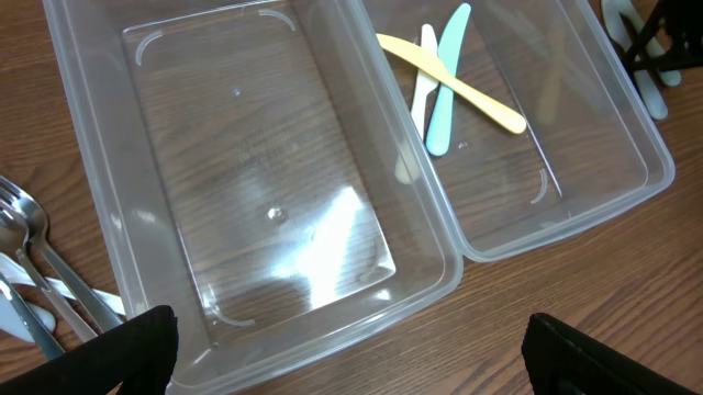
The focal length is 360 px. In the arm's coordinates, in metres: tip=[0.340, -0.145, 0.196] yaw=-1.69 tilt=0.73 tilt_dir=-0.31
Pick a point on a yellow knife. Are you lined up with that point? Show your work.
Yellow knife: at (411, 53)
Where the gripper would land if lowered straight down: (311, 301)
Error right in the picture ≈ 0.087 m
Error up in the picture ≈ 0.232 m
Picture right, in the arm's axes = (cos(yaw), sin(yaw)) = (cos(-1.69), sin(-1.69)) = (-0.119, -0.993)
Picture up, in the arm's axes = (-sin(yaw), cos(yaw)) = (0.993, -0.119)
Move = error right × picture right + error up × picture up = 0.087 × (-0.119, -0.993) + 0.232 × (0.993, -0.119) = (0.220, -0.114) m
Target = tip + move = (0.340, -0.145) + (0.220, -0.114) = (0.560, -0.259) m
Length of the move = √(0.220² + (-0.114)²) = 0.248 m
Lined up (within 0.02 m)? 0.248 ≥ 0.02, so no
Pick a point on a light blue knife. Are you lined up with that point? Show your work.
Light blue knife: at (455, 31)
Where the gripper would land if lowered straight down: (311, 301)
Error right in the picture ≈ 0.137 m
Error up in the picture ≈ 0.269 m
Picture right, in the arm's axes = (cos(yaw), sin(yaw)) = (cos(-1.69), sin(-1.69)) = (-0.119, -0.993)
Picture up, in the arm's axes = (-sin(yaw), cos(yaw)) = (0.993, -0.119)
Move = error right × picture right + error up × picture up = 0.137 × (-0.119, -0.993) + 0.269 × (0.993, -0.119) = (0.251, -0.168) m
Target = tip + move = (0.340, -0.145) + (0.251, -0.168) = (0.591, -0.313) m
Length of the move = √(0.251² + (-0.168)²) = 0.302 m
Lined up (within 0.02 m)? 0.302 ≥ 0.02, so no
